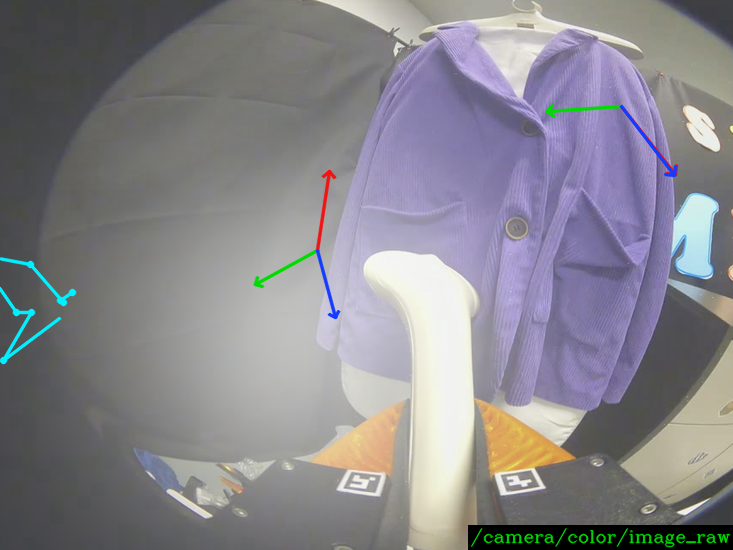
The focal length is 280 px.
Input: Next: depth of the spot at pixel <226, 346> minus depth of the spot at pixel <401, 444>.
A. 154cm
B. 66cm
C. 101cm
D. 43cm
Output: B. 66cm
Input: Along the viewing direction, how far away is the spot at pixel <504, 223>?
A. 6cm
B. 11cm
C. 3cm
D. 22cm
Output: D. 22cm
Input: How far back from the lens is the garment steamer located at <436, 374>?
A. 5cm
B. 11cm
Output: B. 11cm
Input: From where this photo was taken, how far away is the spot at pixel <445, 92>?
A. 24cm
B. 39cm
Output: A. 24cm
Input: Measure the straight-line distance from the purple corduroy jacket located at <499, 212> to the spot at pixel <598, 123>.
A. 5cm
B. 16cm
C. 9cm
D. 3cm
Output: B. 16cm
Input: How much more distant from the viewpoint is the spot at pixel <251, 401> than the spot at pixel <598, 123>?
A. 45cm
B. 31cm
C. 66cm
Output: C. 66cm
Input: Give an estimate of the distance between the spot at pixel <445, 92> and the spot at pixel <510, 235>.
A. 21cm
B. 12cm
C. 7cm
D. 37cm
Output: A. 21cm
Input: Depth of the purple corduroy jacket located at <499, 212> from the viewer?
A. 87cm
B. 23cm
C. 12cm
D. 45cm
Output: B. 23cm
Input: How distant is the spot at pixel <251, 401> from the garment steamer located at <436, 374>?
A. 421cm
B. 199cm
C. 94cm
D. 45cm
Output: C. 94cm
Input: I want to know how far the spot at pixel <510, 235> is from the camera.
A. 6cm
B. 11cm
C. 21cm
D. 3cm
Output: C. 21cm
